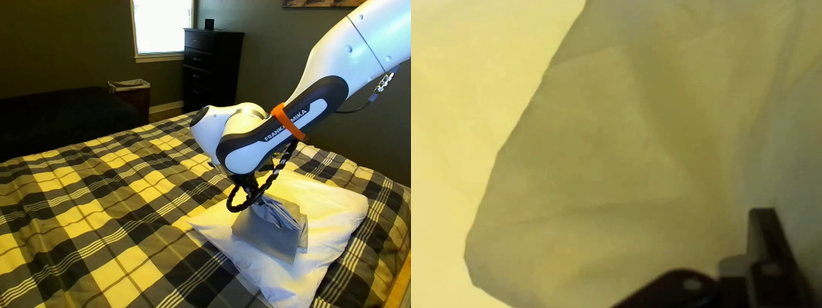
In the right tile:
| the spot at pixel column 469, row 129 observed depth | 14.1 inches |
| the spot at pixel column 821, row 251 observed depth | 5.3 inches |
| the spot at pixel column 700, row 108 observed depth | 7.8 inches |
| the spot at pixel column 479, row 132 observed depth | 14.0 inches |
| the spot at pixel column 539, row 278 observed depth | 8.6 inches |
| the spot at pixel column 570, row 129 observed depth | 9.1 inches |
